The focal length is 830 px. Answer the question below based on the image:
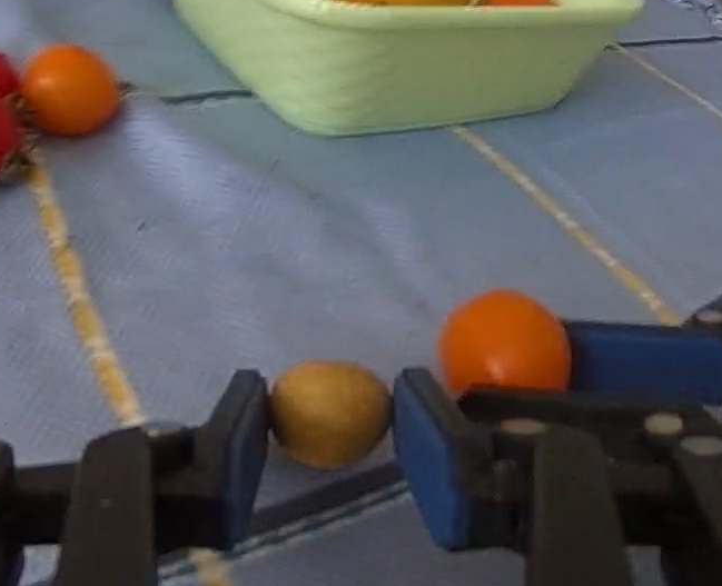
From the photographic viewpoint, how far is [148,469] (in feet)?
0.32

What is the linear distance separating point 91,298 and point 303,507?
7.5 centimetres

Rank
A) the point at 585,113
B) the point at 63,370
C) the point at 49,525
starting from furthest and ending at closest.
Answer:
the point at 585,113 > the point at 63,370 > the point at 49,525

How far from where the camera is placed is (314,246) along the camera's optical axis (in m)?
0.23

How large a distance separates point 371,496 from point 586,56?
20.7cm

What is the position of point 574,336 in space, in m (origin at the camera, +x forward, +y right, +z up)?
(0.190, 0.050, -0.011)

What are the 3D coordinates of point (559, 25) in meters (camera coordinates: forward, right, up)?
(0.274, 0.070, 0.092)

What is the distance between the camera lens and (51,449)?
161 mm

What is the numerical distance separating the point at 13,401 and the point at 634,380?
0.14 metres

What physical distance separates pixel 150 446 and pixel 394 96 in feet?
0.63

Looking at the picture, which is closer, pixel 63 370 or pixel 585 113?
pixel 63 370

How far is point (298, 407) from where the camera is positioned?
149 millimetres

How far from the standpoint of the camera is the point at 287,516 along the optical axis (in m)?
0.16

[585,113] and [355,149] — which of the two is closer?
[355,149]

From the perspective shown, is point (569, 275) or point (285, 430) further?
point (569, 275)

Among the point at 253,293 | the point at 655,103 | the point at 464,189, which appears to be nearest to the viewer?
the point at 253,293

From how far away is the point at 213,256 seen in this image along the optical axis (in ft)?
0.71

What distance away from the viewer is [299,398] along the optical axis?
0.489 feet

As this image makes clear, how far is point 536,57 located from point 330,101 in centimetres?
8.0

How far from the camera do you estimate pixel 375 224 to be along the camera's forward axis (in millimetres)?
244

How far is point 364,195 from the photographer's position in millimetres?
254

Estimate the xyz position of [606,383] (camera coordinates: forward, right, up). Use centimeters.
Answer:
(18.9, 5.8, -2.2)
